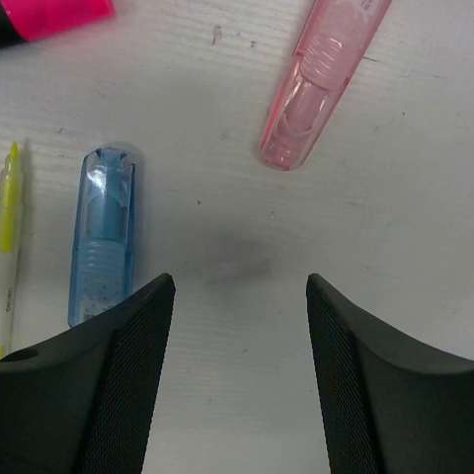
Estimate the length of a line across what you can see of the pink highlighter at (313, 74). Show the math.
Real size ≈ 2.3 cm
Edge pixels: (291, 63), (344, 90)
Size in the image = √((344 - 291)² + (90 - 63)²) = 59 px
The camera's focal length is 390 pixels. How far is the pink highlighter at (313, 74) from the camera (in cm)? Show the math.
Distance from the camera = focal length · real size / size in the image = 390 · 2.3 / 59 = 15.2 cm
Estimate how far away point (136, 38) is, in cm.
14.5
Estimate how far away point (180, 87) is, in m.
0.154
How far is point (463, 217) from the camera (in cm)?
19.5
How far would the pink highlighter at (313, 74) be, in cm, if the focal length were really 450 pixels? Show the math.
Distance from the camera = focal length · real size / size in the image = 450 · 2.3 / 59 = 17.5 cm
